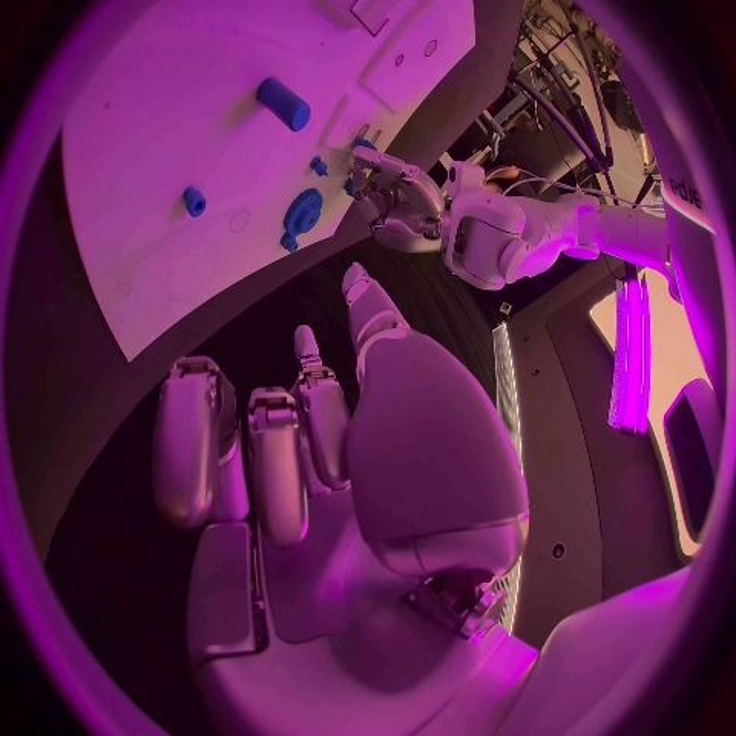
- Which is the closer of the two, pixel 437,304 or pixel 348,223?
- Pixel 348,223
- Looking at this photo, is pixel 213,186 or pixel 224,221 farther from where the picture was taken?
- Pixel 224,221
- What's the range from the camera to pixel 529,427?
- 1.472 m
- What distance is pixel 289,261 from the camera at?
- 0.349 m
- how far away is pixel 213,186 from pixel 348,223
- 0.377 m
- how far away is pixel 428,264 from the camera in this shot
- 1.808 m
